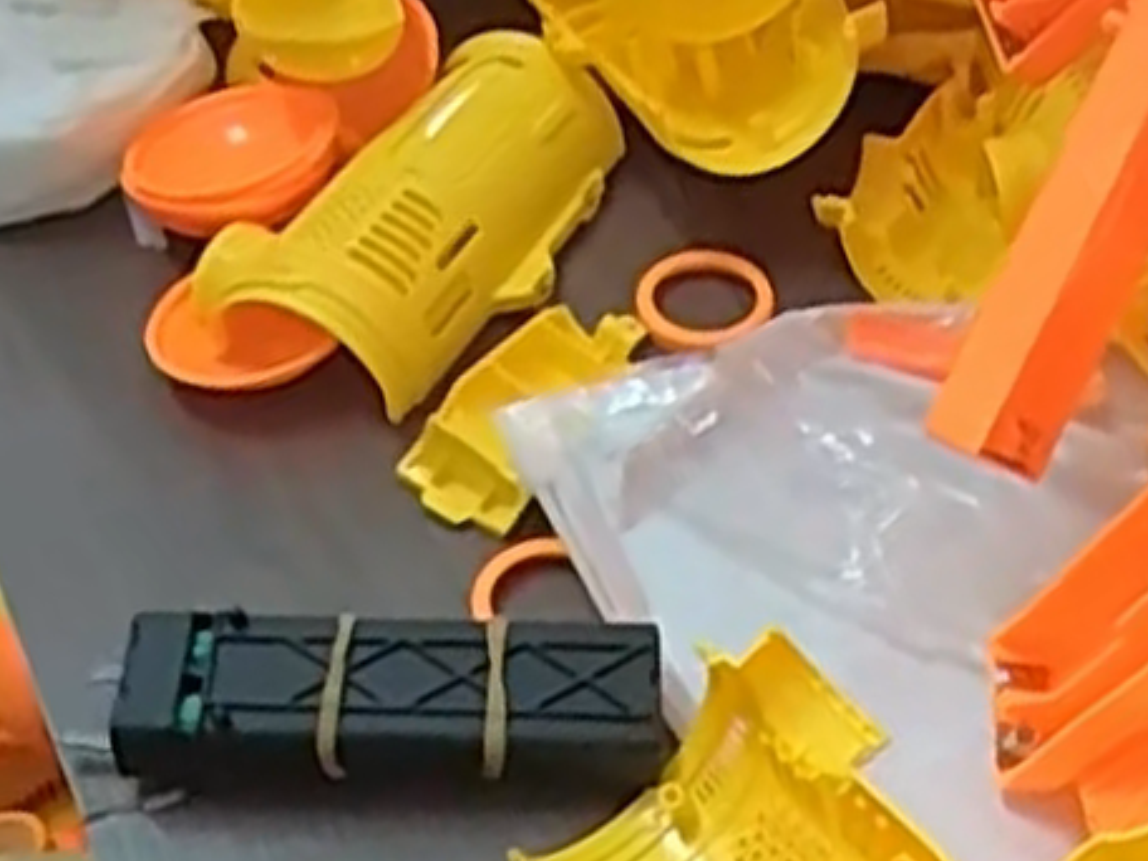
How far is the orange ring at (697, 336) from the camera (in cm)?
46.9
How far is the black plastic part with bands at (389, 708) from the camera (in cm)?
37.1
